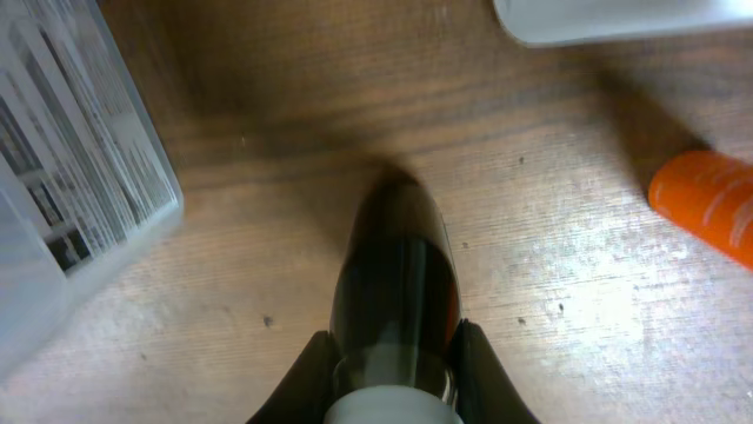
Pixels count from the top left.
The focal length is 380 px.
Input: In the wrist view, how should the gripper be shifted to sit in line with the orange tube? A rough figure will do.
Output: right 105 mm, then up 29 mm
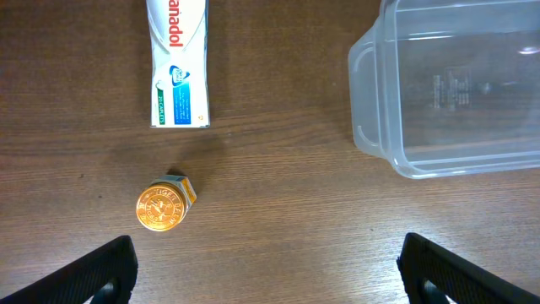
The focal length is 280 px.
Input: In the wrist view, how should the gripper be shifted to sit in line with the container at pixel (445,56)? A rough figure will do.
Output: right 183 mm, then up 38 mm
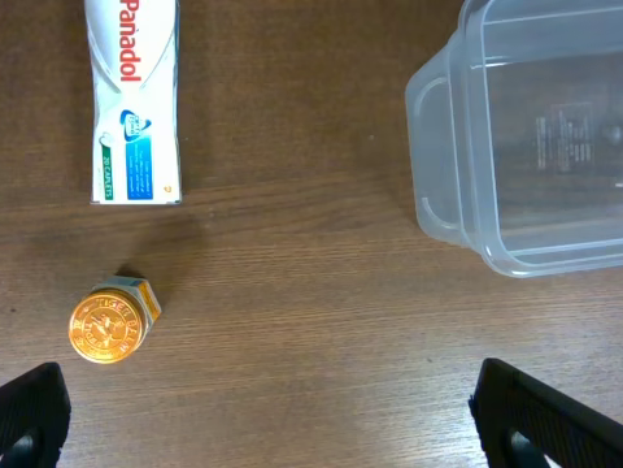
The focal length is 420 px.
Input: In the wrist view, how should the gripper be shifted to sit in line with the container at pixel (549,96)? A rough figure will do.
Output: right 190 mm, then up 31 mm
